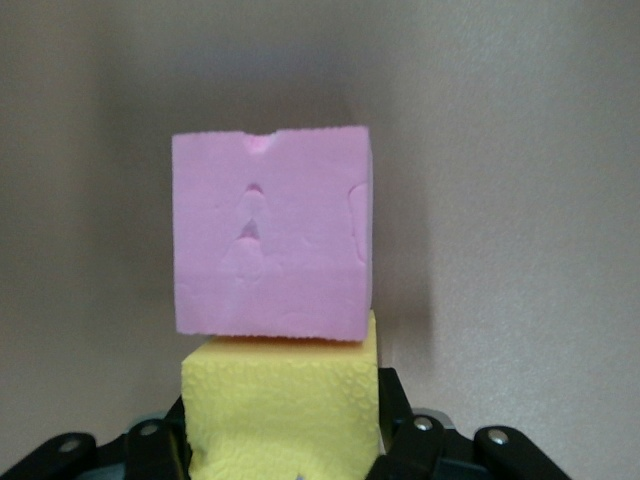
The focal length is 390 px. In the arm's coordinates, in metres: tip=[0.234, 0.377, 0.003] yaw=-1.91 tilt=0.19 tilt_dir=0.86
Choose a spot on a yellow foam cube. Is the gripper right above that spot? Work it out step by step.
Yellow foam cube: at (282, 405)
Where the gripper would land: (296, 382)
Error right in the image ~ 0.008 m (as if seen from straight overhead; perspective puts the point's pixel left of the landing spot)
Error up in the image ~ 0.016 m (as if seen from straight overhead; perspective puts the point's pixel below the landing spot)
Image right, in the arm's axes = (cos(yaw), sin(yaw)) = (cos(-1.91), sin(-1.91)) = (-0.333, -0.943)
Image up, in the arm's axes = (-sin(yaw), cos(yaw)) = (0.943, -0.333)
Move = error right * image right + error up * image up = 0.008 * (-0.333, -0.943) + 0.016 * (0.943, -0.333) = (0.012, -0.013) m
Target = tip + move = (0.234, 0.377) + (0.012, -0.013) = (0.246, 0.364) m
Distance to move = sqrt(0.012**2 + (-0.013)**2) = 0.018 m
Lined up (within 0.02 m)? 0.018 < 0.02, so yes
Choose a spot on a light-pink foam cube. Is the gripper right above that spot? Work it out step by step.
Light-pink foam cube: at (272, 235)
Where the gripper would land: (296, 382)
Error right in the image ~ 0.006 m (as if seen from straight overhead; perspective puts the point's pixel left of the landing spot)
Error up in the image ~ 0.065 m
Image right, in the arm's axes = (cos(yaw), sin(yaw)) = (cos(-1.91), sin(-1.91)) = (-0.333, -0.943)
Image up, in the arm's axes = (-sin(yaw), cos(yaw)) = (0.943, -0.333)
Move = error right * image right + error up * image up = 0.006 * (-0.333, -0.943) + 0.065 * (0.943, -0.333) = (0.059, -0.027) m
Target = tip + move = (0.234, 0.377) + (0.059, -0.027) = (0.293, 0.350) m
Distance to move = sqrt(0.059**2 + (-0.027)**2) = 0.065 m
Lined up (within 0.02 m)? 0.065 >= 0.02, so no
